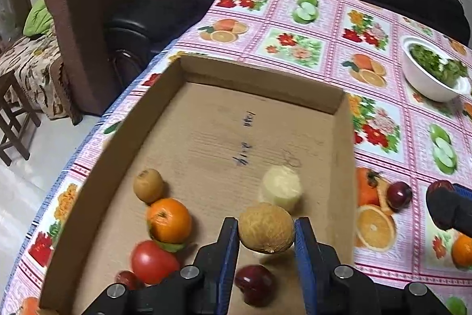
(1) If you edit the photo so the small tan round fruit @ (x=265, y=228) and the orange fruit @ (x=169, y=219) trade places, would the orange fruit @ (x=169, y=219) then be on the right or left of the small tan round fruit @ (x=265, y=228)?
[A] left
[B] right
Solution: [B] right
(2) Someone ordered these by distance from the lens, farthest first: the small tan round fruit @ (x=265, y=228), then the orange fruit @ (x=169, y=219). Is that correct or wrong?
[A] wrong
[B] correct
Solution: [A] wrong
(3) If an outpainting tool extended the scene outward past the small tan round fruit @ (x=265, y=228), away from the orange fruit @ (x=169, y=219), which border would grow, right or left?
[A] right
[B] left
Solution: [A] right
